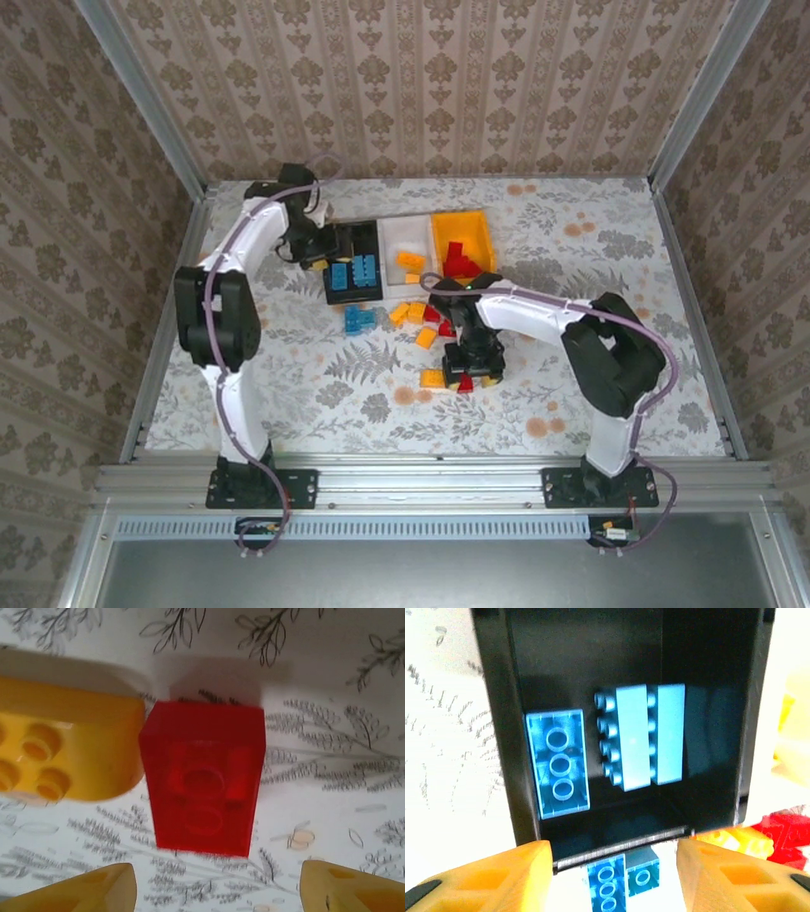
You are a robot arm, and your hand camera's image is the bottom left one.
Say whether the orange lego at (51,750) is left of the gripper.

Yes.

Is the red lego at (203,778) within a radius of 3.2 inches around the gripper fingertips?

Yes.

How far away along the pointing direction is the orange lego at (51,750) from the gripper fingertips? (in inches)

0.3 inches.

